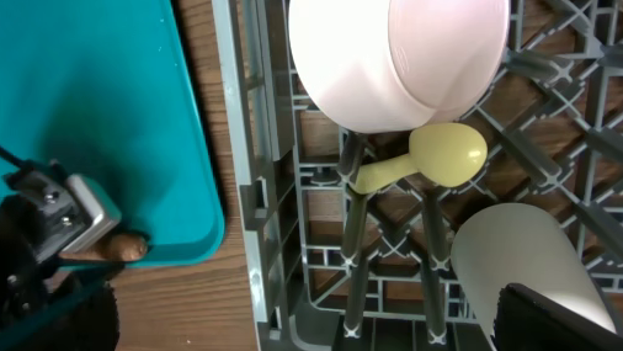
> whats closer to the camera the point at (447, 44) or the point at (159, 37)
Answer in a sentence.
Pretty sure it's the point at (447, 44).
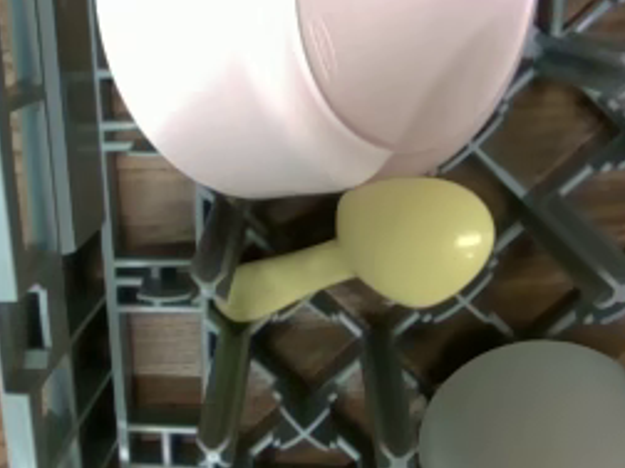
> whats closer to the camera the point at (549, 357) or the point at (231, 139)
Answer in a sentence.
Pretty sure it's the point at (231, 139).
